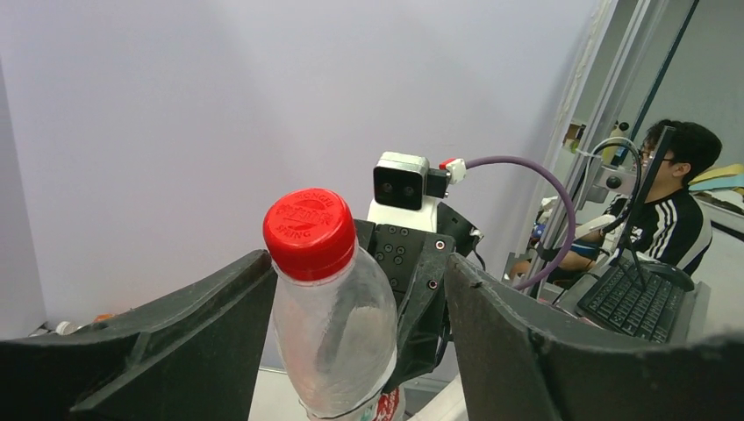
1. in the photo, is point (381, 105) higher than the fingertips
Yes.
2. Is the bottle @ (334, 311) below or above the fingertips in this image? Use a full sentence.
In the image, the bottle @ (334, 311) is below the fingertips.
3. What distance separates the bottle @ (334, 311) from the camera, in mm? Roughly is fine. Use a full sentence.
From the viewpoint of this photo, the bottle @ (334, 311) is 145 mm away.
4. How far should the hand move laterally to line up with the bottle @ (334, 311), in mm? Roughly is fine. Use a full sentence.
Compared with the fingertips, the bottle @ (334, 311) sits off to the side by 8 mm to the left.
